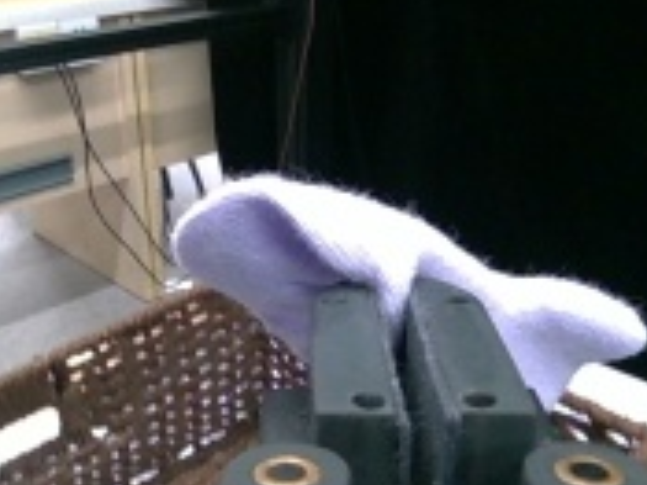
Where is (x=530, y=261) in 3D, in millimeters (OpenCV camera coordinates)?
(397, 37, 1553)

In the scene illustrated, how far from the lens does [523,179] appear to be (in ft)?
5.00

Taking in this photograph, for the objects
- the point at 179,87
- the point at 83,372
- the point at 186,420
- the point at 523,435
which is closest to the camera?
the point at 523,435

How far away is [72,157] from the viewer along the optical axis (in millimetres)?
1666

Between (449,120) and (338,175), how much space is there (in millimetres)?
283

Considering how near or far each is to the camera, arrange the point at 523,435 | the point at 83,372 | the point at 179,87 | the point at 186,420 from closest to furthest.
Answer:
the point at 523,435
the point at 83,372
the point at 186,420
the point at 179,87

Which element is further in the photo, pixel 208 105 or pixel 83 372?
pixel 208 105

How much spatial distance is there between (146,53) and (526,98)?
31.04 inches

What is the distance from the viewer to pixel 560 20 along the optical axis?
1.39m

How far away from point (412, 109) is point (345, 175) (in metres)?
0.22

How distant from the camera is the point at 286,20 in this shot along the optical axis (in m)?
1.59

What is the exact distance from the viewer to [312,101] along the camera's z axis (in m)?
1.64

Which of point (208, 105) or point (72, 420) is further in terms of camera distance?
point (208, 105)

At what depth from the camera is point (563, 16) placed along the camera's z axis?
1.38m

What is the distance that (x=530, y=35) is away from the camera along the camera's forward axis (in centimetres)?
143.5

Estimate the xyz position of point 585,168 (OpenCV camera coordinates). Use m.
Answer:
(0.457, -0.127, 1.423)

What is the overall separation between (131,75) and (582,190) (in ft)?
3.07

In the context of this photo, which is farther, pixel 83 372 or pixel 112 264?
pixel 112 264

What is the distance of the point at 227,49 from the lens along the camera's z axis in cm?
166.4

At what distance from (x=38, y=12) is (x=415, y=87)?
730mm

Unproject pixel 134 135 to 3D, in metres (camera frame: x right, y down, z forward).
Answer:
(-0.408, -0.230, 1.747)

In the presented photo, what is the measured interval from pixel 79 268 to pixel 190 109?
0.53 metres

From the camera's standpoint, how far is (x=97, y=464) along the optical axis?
441mm
